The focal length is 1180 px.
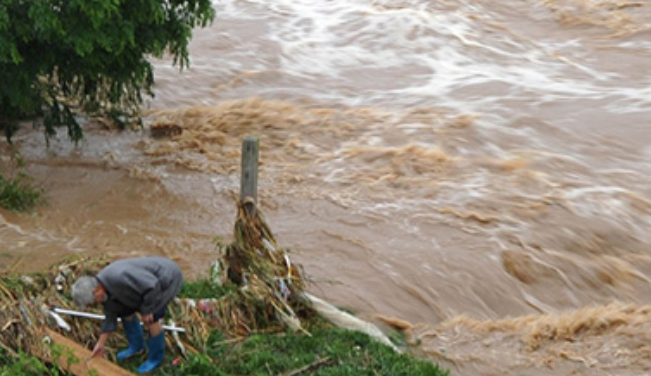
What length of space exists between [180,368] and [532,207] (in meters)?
4.63

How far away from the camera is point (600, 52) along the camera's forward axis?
51.6 feet

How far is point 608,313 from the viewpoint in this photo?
931 centimetres

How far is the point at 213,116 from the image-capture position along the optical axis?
13625 mm

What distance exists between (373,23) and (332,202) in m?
6.24

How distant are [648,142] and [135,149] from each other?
18.3ft

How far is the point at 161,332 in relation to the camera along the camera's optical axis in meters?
7.55

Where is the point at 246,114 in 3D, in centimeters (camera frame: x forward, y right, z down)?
(1364, -90, -85)

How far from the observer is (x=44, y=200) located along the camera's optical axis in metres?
11.5

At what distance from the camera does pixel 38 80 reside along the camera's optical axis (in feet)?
39.5

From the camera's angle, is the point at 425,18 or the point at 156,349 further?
the point at 425,18

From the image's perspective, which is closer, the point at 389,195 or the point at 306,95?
the point at 389,195

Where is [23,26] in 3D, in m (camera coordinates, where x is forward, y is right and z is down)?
(11.12, -2.79, -1.50)

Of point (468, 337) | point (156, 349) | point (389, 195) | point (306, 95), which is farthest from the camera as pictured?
point (306, 95)

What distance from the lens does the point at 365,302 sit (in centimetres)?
945

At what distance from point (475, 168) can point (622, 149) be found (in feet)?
5.80

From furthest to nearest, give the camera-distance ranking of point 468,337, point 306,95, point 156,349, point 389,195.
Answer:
point 306,95 → point 389,195 → point 468,337 → point 156,349

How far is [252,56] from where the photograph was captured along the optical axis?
15862 millimetres

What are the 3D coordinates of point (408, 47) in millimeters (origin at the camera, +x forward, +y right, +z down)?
(16058, 1135, -1924)

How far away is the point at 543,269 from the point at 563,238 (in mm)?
592

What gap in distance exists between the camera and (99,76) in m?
11.9

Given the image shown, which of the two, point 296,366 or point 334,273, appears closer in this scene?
point 296,366

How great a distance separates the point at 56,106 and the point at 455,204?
4.18m
